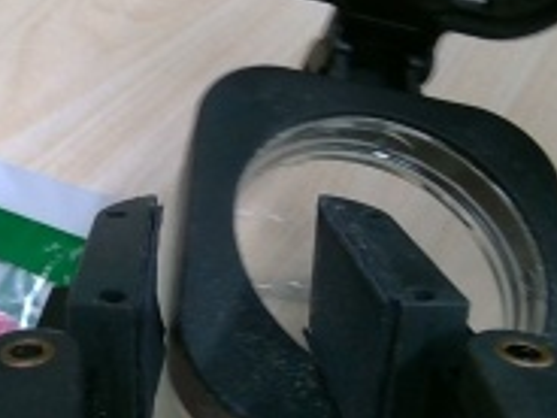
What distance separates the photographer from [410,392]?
80 millimetres

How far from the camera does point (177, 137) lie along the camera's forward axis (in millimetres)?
225

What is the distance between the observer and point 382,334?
80mm

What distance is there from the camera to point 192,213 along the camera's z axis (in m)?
0.098

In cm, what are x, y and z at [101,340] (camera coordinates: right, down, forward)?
(-2.1, 1.6, 7.5)

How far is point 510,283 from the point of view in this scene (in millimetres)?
117

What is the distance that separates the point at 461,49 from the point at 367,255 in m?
0.231

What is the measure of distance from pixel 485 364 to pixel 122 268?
4.5 cm

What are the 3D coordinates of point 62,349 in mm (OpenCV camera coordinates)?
(-24, 16, 70)

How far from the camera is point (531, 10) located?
141 mm

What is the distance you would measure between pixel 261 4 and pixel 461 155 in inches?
6.87

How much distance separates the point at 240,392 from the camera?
3.69 inches

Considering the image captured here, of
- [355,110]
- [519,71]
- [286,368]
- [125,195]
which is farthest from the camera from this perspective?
[519,71]

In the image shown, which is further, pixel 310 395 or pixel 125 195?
pixel 125 195

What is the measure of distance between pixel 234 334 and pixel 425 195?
5.8cm

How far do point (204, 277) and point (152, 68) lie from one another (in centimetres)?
16.3

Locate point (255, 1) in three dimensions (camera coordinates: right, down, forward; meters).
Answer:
(-0.010, -0.085, 0.279)

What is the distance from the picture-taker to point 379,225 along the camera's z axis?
9.9 centimetres

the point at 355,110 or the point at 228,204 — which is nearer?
the point at 228,204

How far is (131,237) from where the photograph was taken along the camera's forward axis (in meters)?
0.093

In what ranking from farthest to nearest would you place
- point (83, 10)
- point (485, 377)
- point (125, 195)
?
point (83, 10) > point (125, 195) > point (485, 377)

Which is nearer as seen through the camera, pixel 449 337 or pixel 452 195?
pixel 449 337
